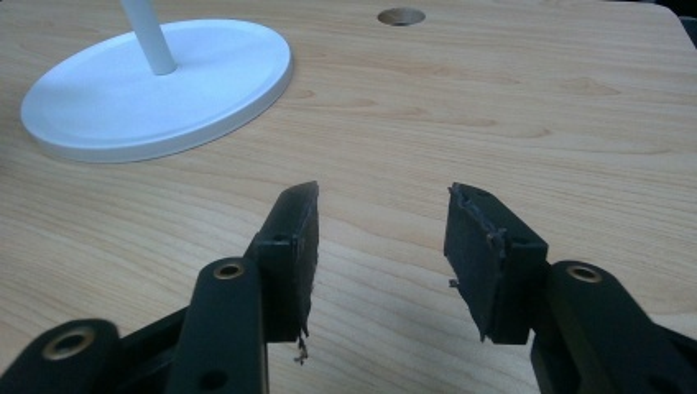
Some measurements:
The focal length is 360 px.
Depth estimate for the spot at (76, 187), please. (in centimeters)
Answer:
22.1 centimeters from the camera.
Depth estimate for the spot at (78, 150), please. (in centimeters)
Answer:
23.3 centimeters from the camera.
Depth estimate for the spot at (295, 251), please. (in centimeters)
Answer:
7.4 centimeters from the camera.
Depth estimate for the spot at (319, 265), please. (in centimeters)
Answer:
17.3 centimeters from the camera.
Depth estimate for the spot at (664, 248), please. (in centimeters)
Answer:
16.8 centimeters from the camera.
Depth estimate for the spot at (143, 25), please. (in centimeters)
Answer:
27.0 centimeters from the camera.
